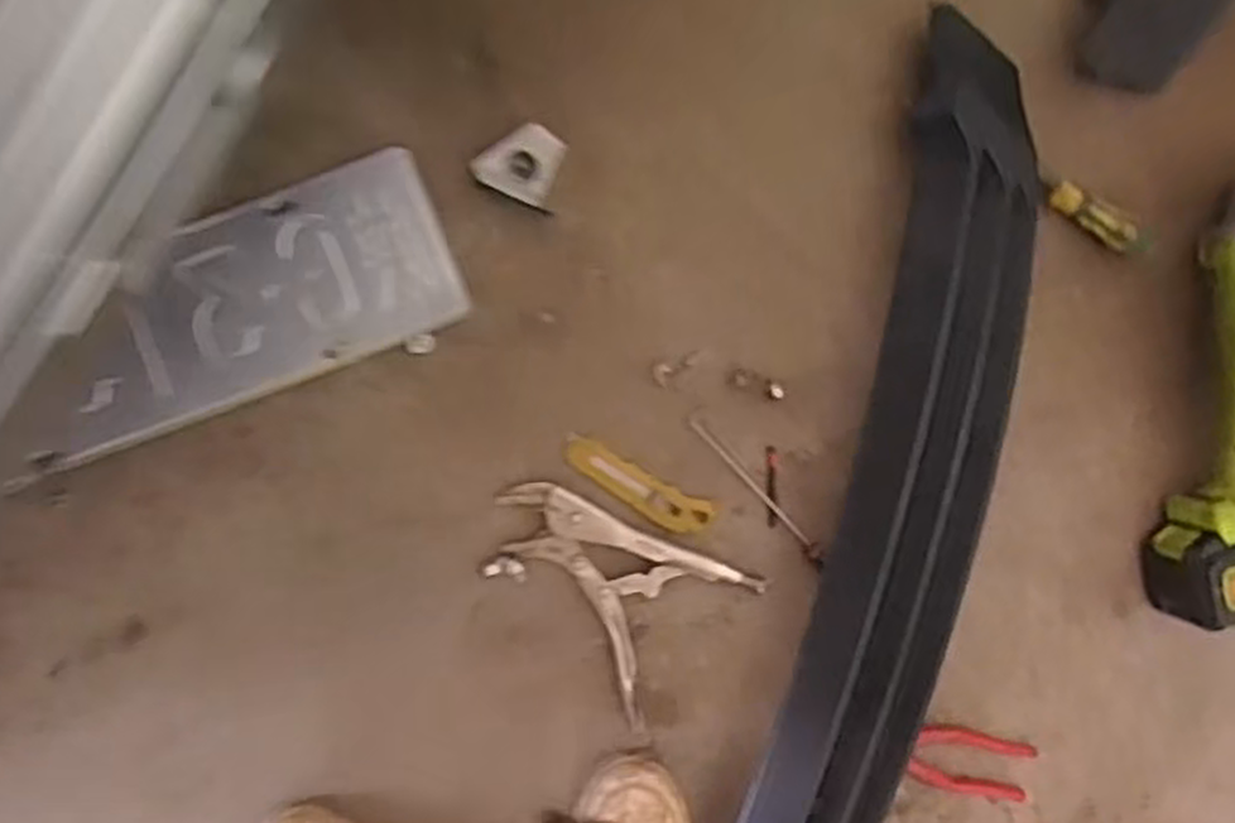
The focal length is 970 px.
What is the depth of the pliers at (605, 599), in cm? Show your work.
Edge pixels: (502, 491), (645, 740)
Real span across the line of sight: about 22.9 cm
Span in the image = sqrt((645 - 502)^2 + (740 - 491)^2) = 287 px
Distance from the camera = focal length * real span / span in the image = 970 * 22.9 / 287 = 77.4 cm
